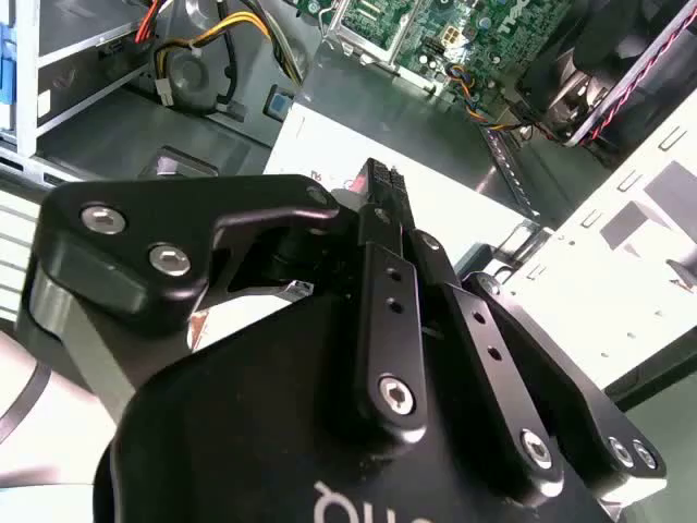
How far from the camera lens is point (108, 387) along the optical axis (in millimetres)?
73

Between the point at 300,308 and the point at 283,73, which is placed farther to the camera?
the point at 283,73

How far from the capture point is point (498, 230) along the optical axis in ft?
0.740

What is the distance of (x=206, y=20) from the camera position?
30.7 centimetres

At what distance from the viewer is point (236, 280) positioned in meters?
0.115

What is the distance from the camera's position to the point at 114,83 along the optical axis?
0.278 meters

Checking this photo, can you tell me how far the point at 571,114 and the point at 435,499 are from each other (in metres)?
0.222

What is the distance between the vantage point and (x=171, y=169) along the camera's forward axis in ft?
0.719

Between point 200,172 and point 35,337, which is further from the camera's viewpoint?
point 200,172

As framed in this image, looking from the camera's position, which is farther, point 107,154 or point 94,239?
point 107,154

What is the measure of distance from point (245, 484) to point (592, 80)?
0.238m

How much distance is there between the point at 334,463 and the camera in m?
0.063

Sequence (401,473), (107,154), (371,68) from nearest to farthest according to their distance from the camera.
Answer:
1. (401,473)
2. (107,154)
3. (371,68)

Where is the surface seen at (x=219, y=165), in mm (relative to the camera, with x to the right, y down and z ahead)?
(-91, -68, 311)

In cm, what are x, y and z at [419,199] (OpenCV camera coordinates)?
(3.7, -3.0, 21.8)

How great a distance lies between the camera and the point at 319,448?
6.4 centimetres

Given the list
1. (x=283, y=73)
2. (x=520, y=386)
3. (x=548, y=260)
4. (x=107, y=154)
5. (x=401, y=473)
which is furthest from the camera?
(x=283, y=73)

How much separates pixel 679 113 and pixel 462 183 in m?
0.090

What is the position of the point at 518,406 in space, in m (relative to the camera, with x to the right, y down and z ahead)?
(0.032, 0.027, 0.080)

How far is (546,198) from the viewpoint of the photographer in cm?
24.7

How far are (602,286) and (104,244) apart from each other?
48.9cm

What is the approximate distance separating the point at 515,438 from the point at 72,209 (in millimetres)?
86
